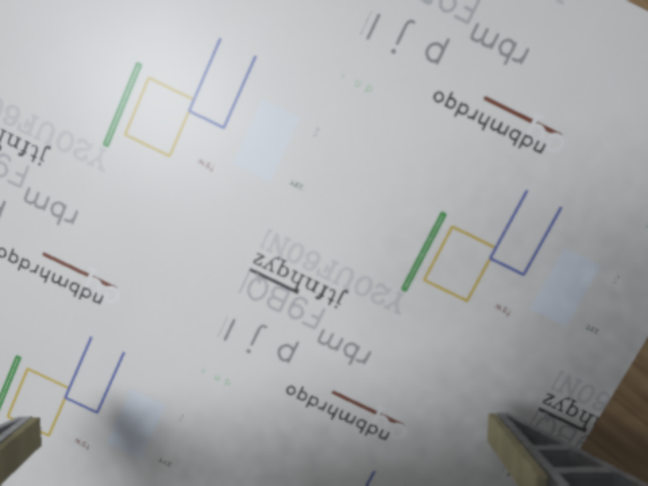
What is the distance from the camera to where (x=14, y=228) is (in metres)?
0.139

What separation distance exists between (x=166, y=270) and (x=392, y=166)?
0.225 ft

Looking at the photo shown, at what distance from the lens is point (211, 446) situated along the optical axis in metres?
0.146

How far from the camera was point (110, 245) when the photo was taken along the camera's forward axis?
13.9 centimetres

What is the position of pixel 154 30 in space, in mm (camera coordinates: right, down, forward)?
(-45, -56, 131)

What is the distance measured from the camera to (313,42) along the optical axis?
13.0 centimetres

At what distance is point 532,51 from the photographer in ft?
0.421

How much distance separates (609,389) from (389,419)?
6.2 cm

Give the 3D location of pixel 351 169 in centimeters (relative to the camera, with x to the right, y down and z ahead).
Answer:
(0.7, -2.0, 13.4)

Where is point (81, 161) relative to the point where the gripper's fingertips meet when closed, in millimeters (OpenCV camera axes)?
(-52, -68, 15)

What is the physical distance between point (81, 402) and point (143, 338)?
0.091 ft

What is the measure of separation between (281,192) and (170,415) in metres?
0.073

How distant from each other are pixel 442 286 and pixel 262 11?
87 mm

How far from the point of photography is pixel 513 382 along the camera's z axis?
0.460ft

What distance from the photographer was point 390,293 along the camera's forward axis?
0.138 metres

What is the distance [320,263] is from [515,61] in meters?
0.073

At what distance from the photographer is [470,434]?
14.3 centimetres

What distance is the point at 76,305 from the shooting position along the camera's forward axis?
0.464 feet

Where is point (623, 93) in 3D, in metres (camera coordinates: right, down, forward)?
(0.077, -0.039, 0.129)
